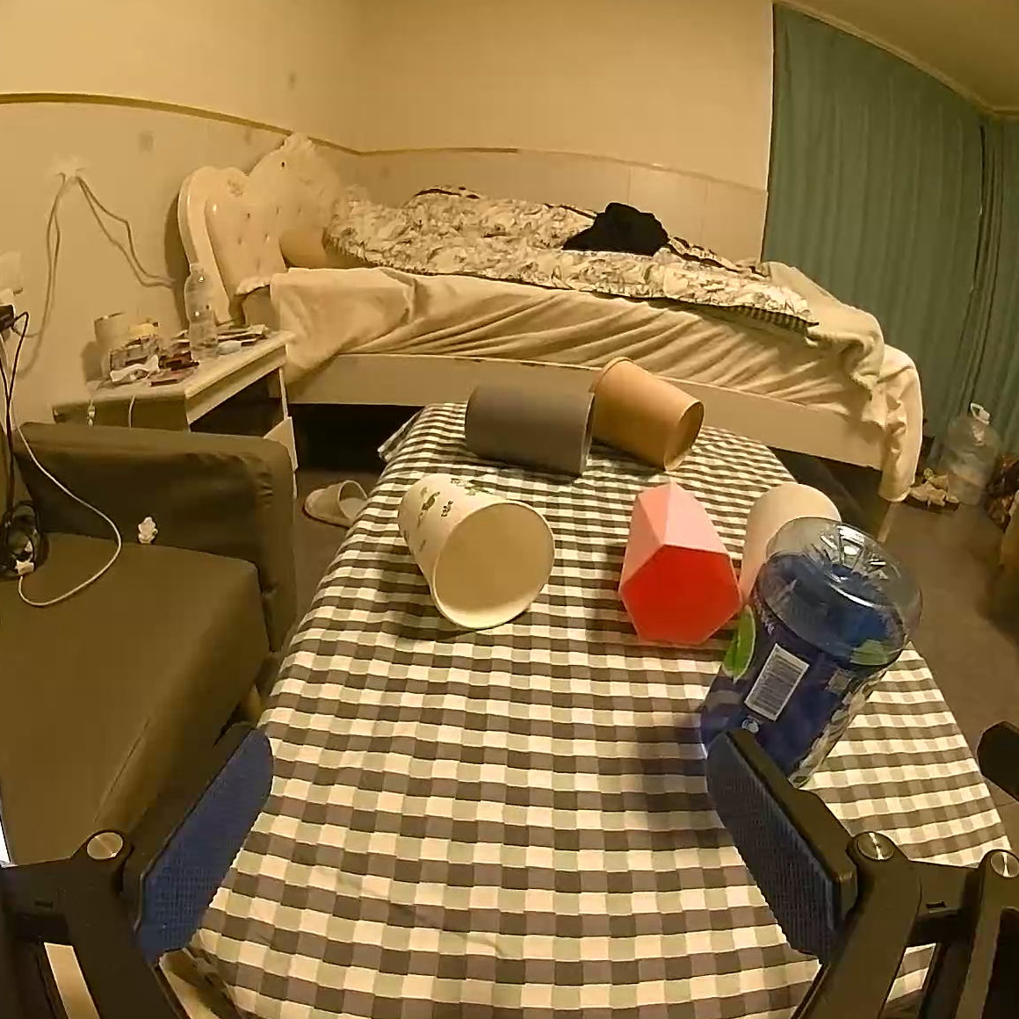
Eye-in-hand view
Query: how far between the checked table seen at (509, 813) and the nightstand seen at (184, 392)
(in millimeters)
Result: roughly 915 millimeters
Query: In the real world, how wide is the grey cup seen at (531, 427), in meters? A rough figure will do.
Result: roughly 0.07 meters
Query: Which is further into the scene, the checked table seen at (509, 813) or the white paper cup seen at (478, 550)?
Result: the white paper cup
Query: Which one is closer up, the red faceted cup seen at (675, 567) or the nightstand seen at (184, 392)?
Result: the red faceted cup
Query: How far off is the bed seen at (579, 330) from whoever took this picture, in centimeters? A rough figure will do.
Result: roughly 121 centimeters
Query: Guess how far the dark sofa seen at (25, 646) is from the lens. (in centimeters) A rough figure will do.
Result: roughly 50 centimeters
